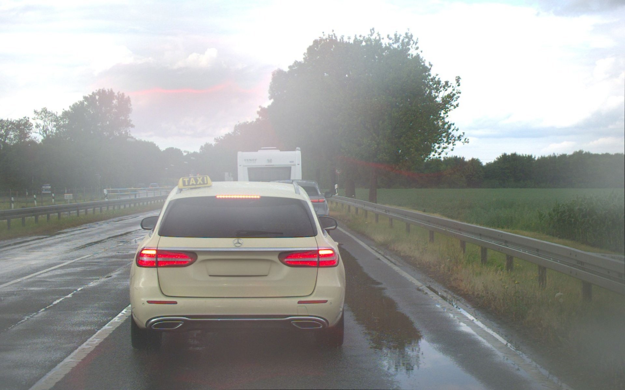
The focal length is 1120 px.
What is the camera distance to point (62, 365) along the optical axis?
902cm

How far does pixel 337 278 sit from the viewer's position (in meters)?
8.77

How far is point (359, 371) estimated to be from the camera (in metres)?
8.73

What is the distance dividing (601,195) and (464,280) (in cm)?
2360

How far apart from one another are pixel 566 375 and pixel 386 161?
204 feet

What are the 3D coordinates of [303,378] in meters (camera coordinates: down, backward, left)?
(1.43, -8.59, 0.05)

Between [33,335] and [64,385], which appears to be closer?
[64,385]

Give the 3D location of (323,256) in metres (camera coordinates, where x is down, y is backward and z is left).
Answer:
(0.51, -8.72, -0.10)

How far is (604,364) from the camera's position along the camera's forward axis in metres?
8.66

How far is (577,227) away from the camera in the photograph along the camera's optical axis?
138 ft

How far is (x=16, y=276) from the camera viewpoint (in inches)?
699

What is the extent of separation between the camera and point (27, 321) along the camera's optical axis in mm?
12049

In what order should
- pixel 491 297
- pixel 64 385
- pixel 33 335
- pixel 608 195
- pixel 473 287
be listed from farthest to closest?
pixel 608 195, pixel 473 287, pixel 491 297, pixel 33 335, pixel 64 385

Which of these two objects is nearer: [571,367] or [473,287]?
[571,367]

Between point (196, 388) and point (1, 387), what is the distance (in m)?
1.46

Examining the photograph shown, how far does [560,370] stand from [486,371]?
2.63ft

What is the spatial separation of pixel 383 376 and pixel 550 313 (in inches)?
134

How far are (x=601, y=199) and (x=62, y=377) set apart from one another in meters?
32.3

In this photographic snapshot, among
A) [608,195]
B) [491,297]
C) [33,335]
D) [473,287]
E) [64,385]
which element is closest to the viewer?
[64,385]

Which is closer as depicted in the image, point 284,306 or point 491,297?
point 284,306

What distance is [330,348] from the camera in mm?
8778

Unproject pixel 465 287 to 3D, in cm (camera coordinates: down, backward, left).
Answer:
(130, -1511, -210)

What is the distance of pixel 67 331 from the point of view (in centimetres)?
1113
